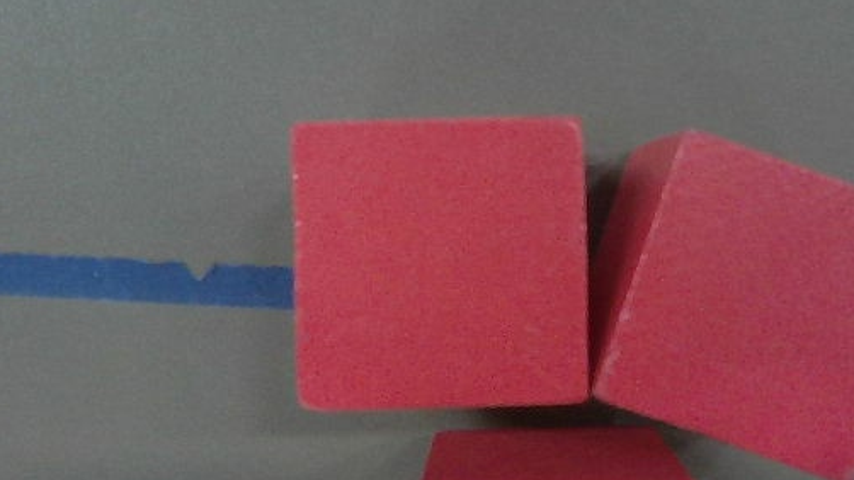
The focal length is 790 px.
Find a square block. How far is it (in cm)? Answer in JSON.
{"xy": [441, 266], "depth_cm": 13.7}
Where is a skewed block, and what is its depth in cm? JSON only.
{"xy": [771, 302], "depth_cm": 14.0}
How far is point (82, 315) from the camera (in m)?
0.184
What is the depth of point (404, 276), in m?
0.137
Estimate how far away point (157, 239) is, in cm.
18.4
